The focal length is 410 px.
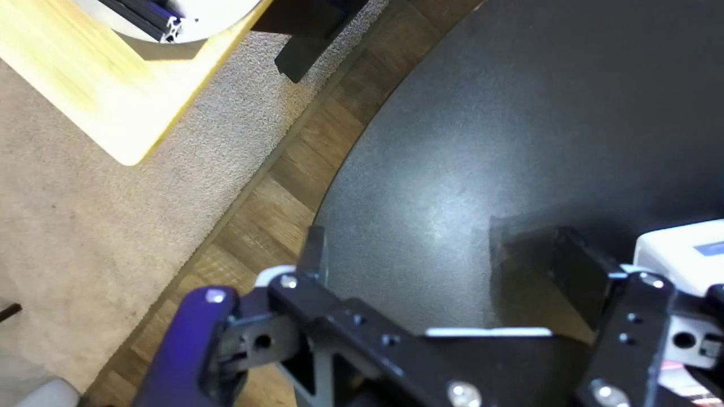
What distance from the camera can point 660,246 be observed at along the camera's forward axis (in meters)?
0.352

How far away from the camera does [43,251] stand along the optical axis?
1564mm

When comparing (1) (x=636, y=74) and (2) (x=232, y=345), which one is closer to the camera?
(2) (x=232, y=345)

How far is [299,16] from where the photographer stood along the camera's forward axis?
69.3 cm

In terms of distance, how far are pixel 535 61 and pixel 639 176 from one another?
13.9 centimetres

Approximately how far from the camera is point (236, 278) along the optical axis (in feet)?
4.578

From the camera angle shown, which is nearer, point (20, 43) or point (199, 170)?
point (20, 43)

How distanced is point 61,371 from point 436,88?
2128 millimetres

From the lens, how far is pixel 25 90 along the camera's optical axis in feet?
4.361

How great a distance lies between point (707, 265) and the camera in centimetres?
31.3

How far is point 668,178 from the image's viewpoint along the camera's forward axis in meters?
0.365

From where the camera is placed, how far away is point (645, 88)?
0.346 m

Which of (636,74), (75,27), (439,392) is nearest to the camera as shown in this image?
(439,392)

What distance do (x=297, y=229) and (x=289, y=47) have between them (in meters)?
0.526

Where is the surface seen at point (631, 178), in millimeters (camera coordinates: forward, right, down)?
(370, 238, -23)

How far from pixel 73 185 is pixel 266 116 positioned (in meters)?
0.769

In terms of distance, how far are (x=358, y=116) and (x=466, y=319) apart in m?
0.777

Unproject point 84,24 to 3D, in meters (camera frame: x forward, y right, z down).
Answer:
(0.403, -0.271, -0.175)

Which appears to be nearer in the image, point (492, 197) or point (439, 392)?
point (439, 392)

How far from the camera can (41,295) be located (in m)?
1.648

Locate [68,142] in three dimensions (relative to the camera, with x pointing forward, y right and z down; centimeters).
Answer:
(137.5, -97.8, -20.7)

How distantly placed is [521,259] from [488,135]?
0.423 ft

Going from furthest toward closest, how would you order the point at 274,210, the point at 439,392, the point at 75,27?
1. the point at 274,210
2. the point at 75,27
3. the point at 439,392
